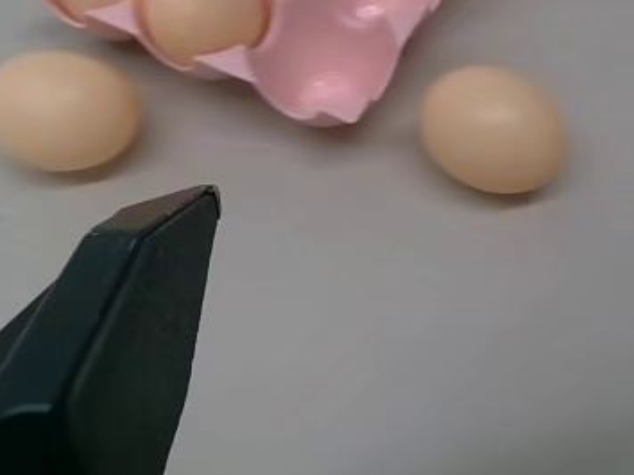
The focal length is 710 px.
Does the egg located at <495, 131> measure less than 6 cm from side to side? Yes
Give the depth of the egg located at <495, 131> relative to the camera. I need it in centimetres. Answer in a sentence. The camera is separated from the egg located at <495, 131> by 20.1 cm.
